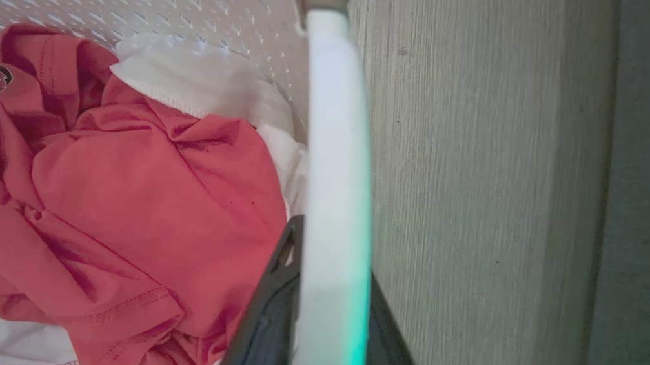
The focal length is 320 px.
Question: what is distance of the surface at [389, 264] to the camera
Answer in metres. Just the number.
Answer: 0.212

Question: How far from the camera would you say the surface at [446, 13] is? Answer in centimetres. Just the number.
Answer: 20.4

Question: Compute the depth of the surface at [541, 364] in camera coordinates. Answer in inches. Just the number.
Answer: 8.0

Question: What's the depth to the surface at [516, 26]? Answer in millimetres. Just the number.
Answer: 198

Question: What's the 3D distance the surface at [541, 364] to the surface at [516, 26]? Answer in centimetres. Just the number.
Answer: 21.3

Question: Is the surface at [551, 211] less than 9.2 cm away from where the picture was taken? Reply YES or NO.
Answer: NO

